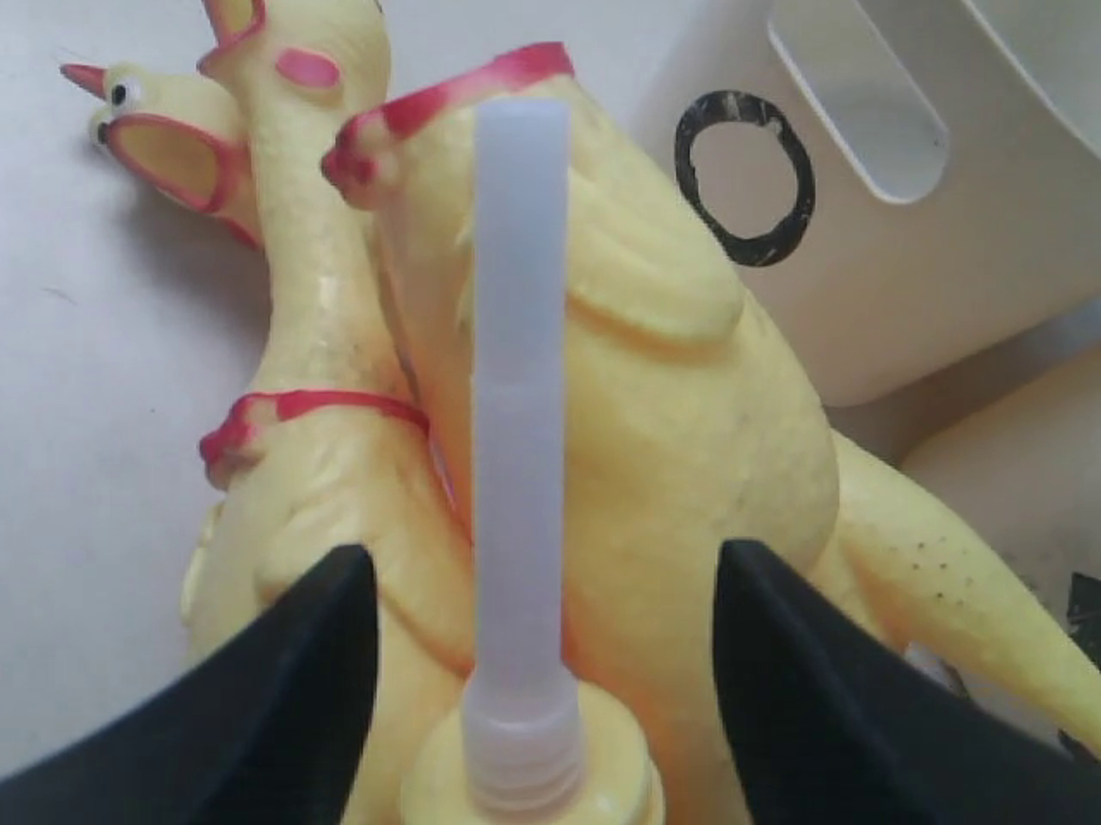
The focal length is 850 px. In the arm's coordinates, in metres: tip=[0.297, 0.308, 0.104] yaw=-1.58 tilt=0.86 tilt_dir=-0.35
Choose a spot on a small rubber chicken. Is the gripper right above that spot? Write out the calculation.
Small rubber chicken: pixel (701, 442)
Going straight down, the gripper lands at: (544, 602)
Gap right in the image ≈ 0.028 m
Gap up in the image ≈ 0.028 m
Image right, in the arm's axes = (cos(yaw), sin(yaw)) = (cos(-1.58), sin(-1.58)) = (-0.009, -1.000)
Image up, in the arm's axes = (-sin(yaw), cos(yaw)) = (1.000, -0.009)
Move = gap right * image right + gap up * image up = 0.028 * (-0.009, -1.000) + 0.028 * (1.000, -0.009) = (0.028, -0.028) m
New position = tip + move = (0.297, 0.308) + (0.028, -0.028) = (0.325, 0.280) m
Distance to move = sqrt(0.028^2 + (-0.028)^2) = 0.040 m
Lined up (within 0.02 m)? 0.040 >= 0.02, so no
